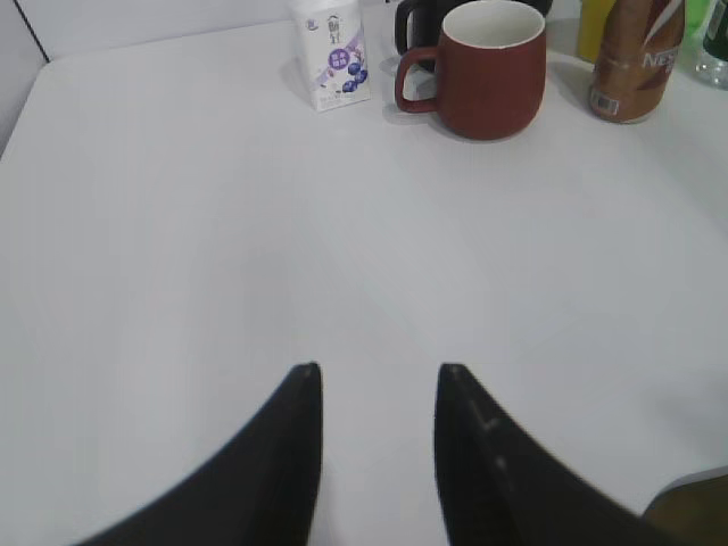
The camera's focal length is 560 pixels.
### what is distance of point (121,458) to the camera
310 millimetres

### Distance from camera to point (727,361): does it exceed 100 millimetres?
yes

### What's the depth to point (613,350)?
326 millimetres

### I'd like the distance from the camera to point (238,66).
588 millimetres

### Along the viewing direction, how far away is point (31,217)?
455 millimetres

